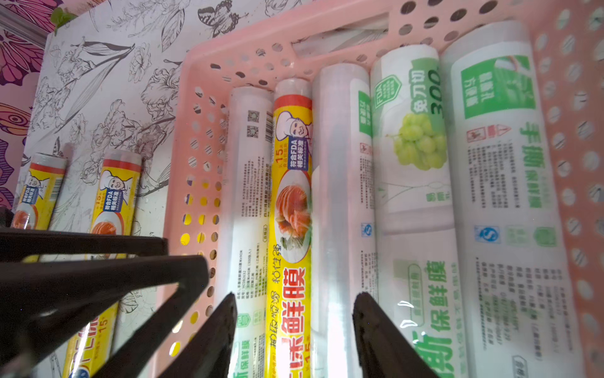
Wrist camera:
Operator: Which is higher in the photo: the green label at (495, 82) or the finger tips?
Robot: In the photo, the green label at (495, 82) appears higher than the finger tips.
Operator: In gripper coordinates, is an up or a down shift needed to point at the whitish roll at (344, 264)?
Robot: For pointing at the whitish roll at (344, 264), the required vertical shift in the gripper's own frame is down.
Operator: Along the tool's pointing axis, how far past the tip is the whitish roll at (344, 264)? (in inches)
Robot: For the fingertips to be even with the whitish roll at (344, 264), the arm must advance 1.7 in.
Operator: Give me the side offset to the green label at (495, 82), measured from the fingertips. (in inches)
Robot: To line the gripper up with the green label at (495, 82), it needs to move 4.5 in right.
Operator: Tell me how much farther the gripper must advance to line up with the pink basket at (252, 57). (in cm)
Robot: Measured along the approach axis, the fingertips are short of the pink basket at (252, 57) by 13.5 cm.
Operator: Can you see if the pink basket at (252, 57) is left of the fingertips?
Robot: yes
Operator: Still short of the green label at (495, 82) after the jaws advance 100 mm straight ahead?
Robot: no
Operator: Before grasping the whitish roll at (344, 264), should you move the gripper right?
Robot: yes
